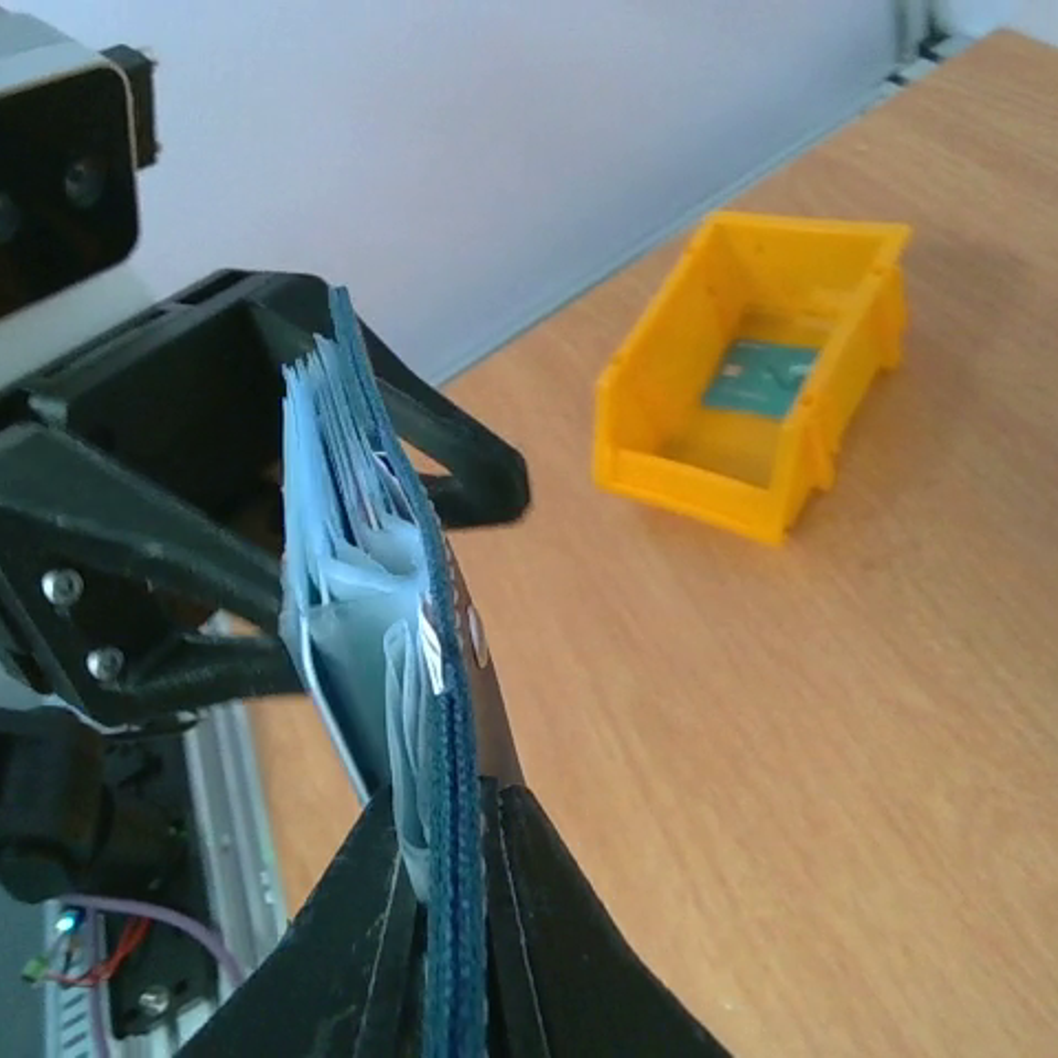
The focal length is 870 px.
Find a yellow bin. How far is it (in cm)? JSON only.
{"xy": [730, 395], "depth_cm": 54.1}
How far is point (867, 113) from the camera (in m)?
0.630
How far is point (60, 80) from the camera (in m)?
0.151
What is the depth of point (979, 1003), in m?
0.334
